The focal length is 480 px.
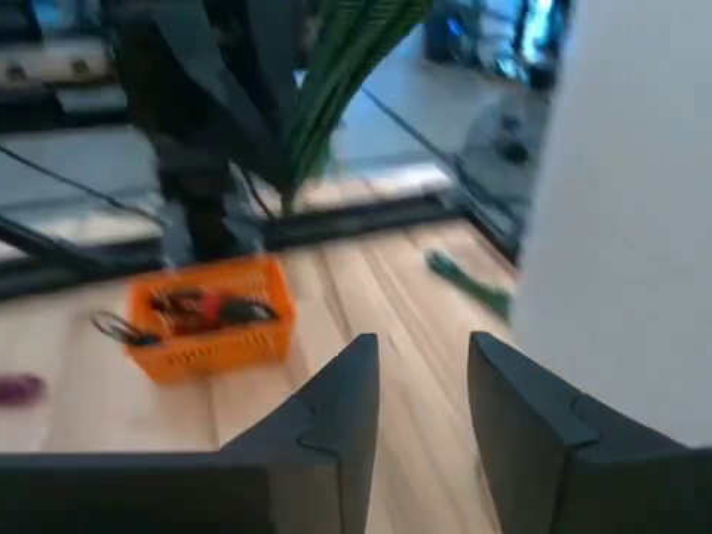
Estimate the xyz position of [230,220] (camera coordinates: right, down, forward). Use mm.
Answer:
(-154, -58, 605)

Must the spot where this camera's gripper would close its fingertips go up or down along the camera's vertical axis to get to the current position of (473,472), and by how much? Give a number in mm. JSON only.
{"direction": "down", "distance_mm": 149}

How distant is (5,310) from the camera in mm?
556

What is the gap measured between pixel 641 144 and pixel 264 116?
14.2 centimetres

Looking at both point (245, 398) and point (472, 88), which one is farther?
point (472, 88)

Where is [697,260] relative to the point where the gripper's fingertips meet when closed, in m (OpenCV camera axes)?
(0.108, -0.022, 0.058)

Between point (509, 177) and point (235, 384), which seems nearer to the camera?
point (235, 384)

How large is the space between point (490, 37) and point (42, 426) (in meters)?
4.69

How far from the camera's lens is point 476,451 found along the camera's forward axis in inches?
15.78

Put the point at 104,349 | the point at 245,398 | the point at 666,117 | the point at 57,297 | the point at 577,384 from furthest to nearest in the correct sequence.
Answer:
the point at 57,297 → the point at 104,349 → the point at 245,398 → the point at 577,384 → the point at 666,117

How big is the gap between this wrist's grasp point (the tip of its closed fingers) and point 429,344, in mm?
407

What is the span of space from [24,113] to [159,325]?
0.34 m

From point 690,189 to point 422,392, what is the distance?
332 millimetres

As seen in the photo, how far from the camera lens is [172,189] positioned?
555 millimetres

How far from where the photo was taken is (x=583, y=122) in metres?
0.19

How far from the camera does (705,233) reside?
0.529 ft

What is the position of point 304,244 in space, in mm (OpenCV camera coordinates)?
(-68, -31, 659)

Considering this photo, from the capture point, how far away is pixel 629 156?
6.95 inches

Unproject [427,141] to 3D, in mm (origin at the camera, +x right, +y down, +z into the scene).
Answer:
(489, -844, 3223)

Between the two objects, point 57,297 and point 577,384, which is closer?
point 577,384

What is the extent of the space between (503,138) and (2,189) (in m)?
2.58

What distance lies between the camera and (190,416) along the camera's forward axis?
43.5 cm

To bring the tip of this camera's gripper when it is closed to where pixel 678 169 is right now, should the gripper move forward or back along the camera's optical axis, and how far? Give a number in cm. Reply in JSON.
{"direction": "forward", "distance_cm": 5.3}

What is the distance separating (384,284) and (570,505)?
0.53 m

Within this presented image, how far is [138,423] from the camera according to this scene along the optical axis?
1.406 ft

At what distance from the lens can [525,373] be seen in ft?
0.27

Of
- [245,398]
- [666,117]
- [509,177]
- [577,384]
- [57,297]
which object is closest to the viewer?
[666,117]
